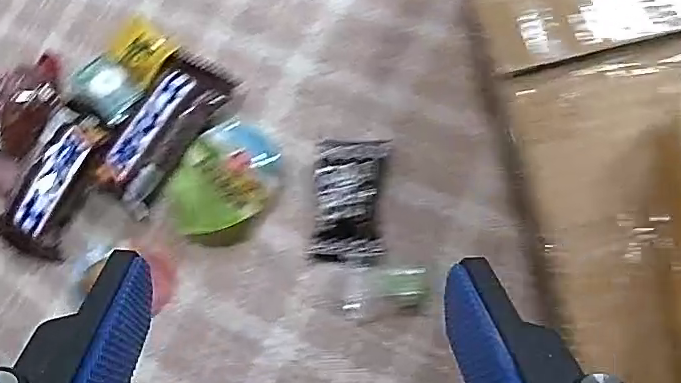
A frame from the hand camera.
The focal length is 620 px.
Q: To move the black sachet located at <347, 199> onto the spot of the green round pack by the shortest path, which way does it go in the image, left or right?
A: Left.
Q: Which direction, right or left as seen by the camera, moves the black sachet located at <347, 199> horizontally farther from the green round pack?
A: Right.
